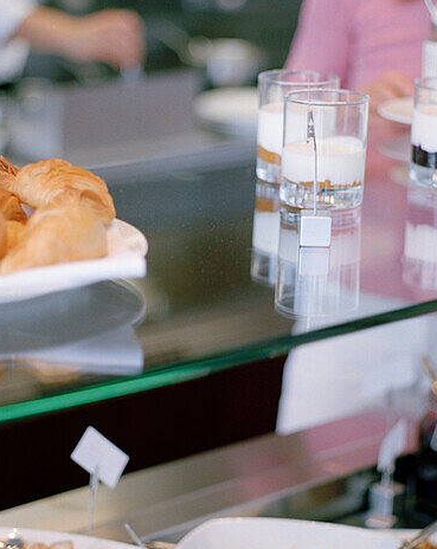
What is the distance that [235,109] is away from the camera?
10.9 feet

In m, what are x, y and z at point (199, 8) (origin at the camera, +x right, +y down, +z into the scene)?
(-0.06, -0.90, 4.89)

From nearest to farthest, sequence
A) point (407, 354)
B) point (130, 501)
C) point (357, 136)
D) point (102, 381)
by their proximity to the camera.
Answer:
point (102, 381) < point (357, 136) < point (130, 501) < point (407, 354)

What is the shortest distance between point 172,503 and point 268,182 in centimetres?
38

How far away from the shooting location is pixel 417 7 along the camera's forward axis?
2.15 meters

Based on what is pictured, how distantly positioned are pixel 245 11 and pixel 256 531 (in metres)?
3.54

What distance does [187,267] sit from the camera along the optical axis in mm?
1024

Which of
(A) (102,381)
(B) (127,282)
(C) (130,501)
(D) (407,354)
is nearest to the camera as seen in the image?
(A) (102,381)

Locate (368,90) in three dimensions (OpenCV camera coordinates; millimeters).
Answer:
(172, -211, 1661)

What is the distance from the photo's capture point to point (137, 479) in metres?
1.52

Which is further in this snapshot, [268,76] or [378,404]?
[378,404]

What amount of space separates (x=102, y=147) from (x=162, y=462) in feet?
2.96

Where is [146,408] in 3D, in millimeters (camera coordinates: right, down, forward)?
(-116, 216, 2326)

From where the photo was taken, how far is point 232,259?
1047 mm

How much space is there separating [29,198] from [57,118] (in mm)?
1999

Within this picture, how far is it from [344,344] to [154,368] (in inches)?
56.8

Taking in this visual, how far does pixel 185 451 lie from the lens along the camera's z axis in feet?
8.06

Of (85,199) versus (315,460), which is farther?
(315,460)

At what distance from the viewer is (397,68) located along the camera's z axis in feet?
7.04

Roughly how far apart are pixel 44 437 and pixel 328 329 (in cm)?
118

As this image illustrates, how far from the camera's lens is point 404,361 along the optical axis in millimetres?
2062

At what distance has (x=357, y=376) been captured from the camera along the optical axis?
85.4 inches

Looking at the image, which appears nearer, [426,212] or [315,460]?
[426,212]
